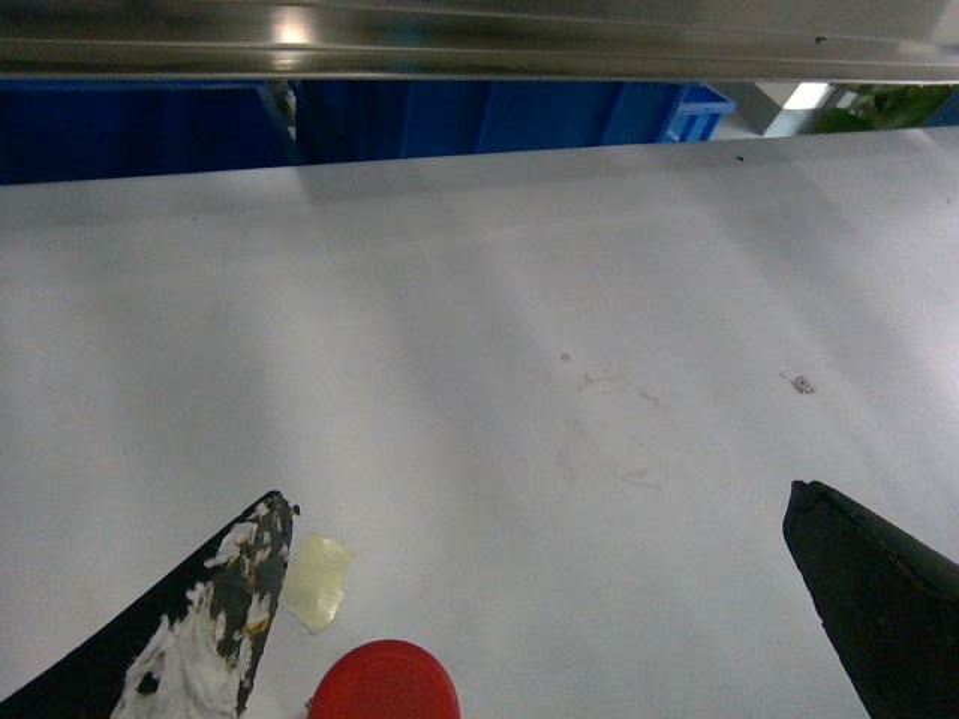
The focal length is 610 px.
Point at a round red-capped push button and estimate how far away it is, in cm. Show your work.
Location: (387, 680)
Edge pixels: (322, 679), (450, 679)
Span in the image = 450 - 322 = 128 px
True span ≈ 3.1 cm
Depth = focal length × true span / span in the image = 610 × 3.1 / 128 = 14.8 cm
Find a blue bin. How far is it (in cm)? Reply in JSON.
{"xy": [351, 120], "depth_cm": 67.0}
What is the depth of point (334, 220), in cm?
34.0
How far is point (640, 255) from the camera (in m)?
0.40
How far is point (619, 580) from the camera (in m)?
0.26
